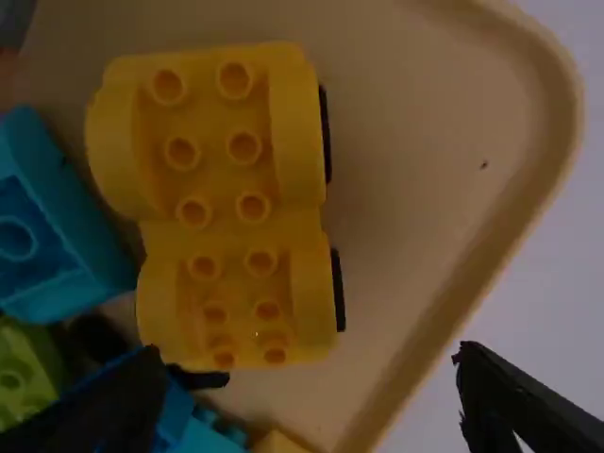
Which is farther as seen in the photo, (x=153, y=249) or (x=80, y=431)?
(x=153, y=249)

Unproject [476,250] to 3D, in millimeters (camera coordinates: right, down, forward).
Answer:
(58, 7, 129)

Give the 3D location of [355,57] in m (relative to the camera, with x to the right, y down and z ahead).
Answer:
(0.013, -0.051, 0.108)

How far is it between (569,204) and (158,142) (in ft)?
0.436

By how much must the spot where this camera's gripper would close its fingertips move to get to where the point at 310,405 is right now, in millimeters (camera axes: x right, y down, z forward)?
(0, 39, 59)

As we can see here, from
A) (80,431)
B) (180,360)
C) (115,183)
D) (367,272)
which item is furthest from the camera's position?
(367,272)

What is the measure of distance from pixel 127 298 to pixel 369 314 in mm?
89

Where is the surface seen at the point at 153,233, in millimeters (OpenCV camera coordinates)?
(-43, 1, 100)

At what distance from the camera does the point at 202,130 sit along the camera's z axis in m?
0.091

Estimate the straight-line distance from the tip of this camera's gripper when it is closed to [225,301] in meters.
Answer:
0.031

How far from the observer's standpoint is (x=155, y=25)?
10.5cm

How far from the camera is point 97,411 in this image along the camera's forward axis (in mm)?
65

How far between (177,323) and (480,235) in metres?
0.102

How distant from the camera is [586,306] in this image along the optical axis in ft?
0.459

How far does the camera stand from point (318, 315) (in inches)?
4.02

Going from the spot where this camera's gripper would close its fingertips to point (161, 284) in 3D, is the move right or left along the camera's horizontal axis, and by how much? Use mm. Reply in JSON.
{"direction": "left", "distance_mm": 41}

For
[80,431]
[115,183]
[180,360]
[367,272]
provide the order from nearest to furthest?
[80,431]
[115,183]
[180,360]
[367,272]

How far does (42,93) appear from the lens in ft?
0.366

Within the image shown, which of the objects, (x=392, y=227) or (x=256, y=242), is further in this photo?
(x=392, y=227)

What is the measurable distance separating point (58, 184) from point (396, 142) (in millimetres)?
102

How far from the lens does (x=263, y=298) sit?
0.345ft

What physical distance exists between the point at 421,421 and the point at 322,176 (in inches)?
5.02

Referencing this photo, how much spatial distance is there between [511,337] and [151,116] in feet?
0.488

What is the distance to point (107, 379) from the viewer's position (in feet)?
0.237

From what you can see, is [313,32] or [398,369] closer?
[313,32]

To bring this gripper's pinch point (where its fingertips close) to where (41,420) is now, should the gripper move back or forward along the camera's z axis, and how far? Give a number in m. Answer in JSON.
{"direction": "back", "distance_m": 0.036}

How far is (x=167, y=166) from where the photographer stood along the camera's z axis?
0.304ft
